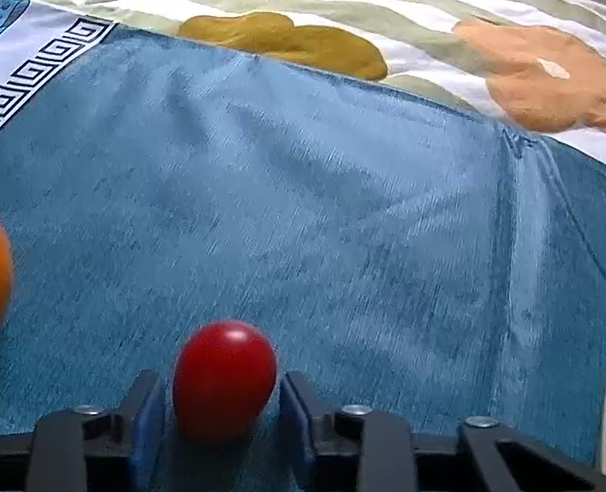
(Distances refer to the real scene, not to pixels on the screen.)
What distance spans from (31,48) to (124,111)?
0.09 m

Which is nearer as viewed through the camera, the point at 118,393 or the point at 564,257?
the point at 118,393

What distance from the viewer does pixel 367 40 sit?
681 millimetres

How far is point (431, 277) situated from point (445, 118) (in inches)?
4.13

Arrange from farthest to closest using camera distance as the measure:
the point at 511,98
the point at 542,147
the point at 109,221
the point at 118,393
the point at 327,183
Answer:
the point at 511,98, the point at 542,147, the point at 327,183, the point at 109,221, the point at 118,393

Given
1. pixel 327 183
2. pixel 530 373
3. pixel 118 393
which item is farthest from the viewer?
pixel 327 183

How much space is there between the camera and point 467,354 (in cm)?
19.2

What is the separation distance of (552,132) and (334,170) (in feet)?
1.68

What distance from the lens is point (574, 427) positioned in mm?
175

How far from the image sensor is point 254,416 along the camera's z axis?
15.0 cm

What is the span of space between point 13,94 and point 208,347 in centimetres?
19.4

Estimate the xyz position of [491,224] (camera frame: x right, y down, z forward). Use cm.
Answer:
(8.0, -0.9, 23.5)

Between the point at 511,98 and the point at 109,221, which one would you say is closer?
the point at 109,221

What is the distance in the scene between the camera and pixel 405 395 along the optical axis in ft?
0.59

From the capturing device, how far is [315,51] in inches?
25.87

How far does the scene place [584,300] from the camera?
0.703ft

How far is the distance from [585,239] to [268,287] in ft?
0.48

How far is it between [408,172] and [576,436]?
0.429 feet

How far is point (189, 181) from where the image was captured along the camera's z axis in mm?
229

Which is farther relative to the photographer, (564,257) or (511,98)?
(511,98)

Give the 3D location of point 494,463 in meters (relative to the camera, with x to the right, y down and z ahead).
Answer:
(0.030, 0.032, 0.080)

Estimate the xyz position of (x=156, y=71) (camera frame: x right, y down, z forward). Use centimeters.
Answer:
(-7.4, -9.1, 27.9)

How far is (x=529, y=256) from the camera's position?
0.23 meters
